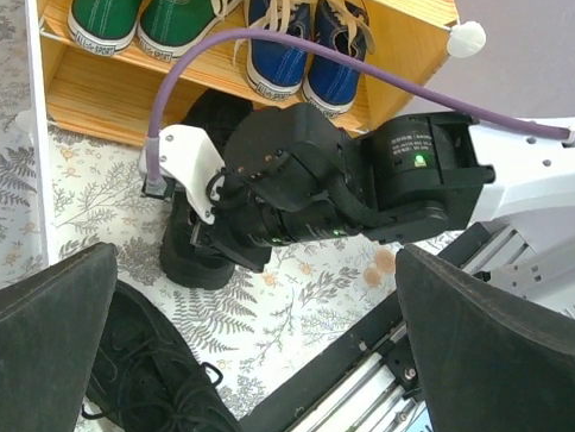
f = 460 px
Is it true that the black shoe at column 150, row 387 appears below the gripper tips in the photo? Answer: yes
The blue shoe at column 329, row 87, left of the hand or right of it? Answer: right
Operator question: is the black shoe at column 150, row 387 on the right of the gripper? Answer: no
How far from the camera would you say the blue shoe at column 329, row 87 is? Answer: about 21 inches
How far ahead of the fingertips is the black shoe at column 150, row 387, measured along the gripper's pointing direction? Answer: about 2 inches
